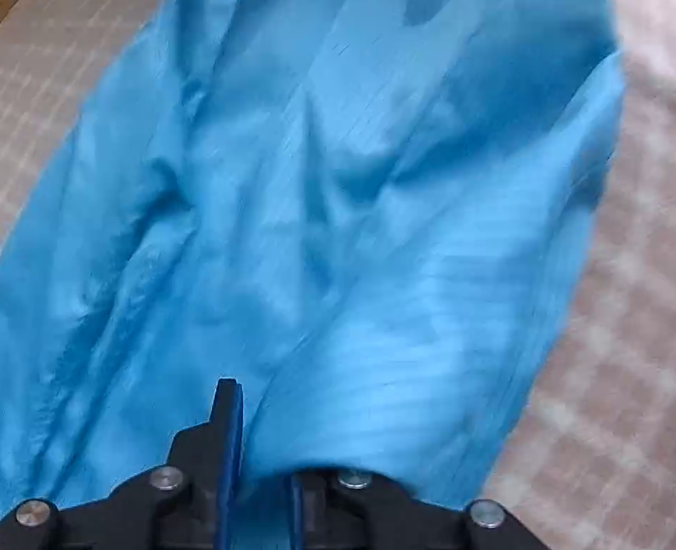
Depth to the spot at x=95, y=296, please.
21.2 cm
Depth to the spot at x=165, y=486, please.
7.0 cm
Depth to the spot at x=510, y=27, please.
18.2 cm
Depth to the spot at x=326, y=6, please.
23.7 cm
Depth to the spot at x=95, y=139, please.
23.7 cm
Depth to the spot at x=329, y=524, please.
7.1 cm
